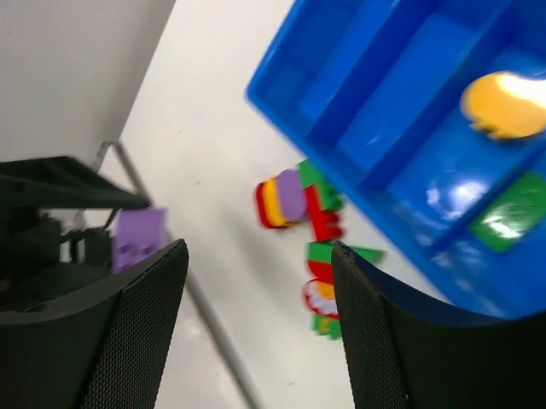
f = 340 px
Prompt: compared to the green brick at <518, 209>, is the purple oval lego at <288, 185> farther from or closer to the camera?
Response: farther

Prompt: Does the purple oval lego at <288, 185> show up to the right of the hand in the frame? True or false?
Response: True.

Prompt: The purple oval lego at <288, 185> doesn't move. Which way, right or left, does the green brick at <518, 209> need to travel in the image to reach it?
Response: left

